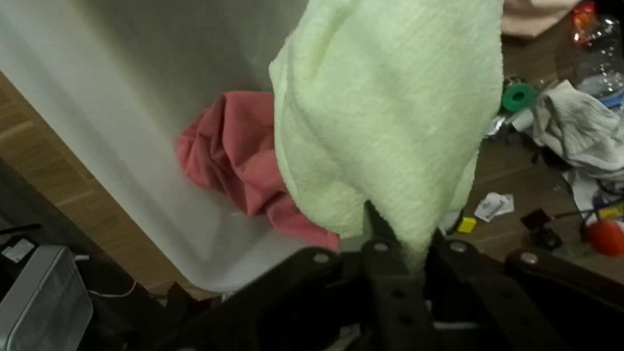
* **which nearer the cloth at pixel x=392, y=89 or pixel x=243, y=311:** Pixel x=243, y=311
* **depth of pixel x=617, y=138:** 27.1 inches
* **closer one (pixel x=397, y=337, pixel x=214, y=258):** Pixel x=397, y=337
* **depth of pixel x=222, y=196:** 18.5 inches
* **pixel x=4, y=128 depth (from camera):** 28.3 inches
